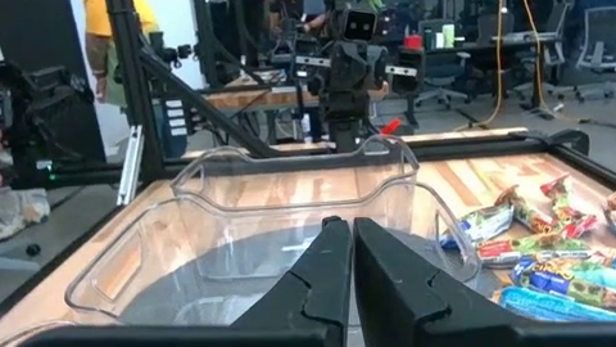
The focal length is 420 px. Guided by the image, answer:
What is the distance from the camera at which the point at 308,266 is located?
0.077m

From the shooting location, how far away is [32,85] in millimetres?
778

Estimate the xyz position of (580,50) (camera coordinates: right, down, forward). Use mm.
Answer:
(3143, -1412, 4689)

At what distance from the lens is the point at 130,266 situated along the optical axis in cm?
49.2

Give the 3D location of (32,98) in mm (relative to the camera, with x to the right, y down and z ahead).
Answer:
(-513, -140, 784)

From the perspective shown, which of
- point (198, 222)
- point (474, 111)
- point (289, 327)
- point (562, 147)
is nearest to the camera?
point (289, 327)

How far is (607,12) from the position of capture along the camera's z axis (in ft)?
14.184

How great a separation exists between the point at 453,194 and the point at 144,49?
559 millimetres

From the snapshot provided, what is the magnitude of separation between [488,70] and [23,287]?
16.839 ft

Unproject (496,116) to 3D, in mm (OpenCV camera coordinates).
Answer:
(2068, -629, 4537)

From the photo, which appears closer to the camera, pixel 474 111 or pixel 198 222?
pixel 198 222

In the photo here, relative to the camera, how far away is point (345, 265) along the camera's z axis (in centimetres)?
7.8

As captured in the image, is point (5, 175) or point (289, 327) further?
point (5, 175)

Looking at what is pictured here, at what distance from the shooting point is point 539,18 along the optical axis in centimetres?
453.4

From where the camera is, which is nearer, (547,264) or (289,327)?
(289,327)

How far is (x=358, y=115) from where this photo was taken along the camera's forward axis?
748 mm

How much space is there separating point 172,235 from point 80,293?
0.137 meters

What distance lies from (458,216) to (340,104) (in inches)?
11.46

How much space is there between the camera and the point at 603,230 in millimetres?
465

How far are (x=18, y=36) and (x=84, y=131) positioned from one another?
82.7 cm

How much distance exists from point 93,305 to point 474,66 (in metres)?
5.077

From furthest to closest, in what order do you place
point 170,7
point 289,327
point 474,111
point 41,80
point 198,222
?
point 474,111 > point 170,7 > point 41,80 > point 198,222 > point 289,327

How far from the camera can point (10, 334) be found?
39.2 centimetres
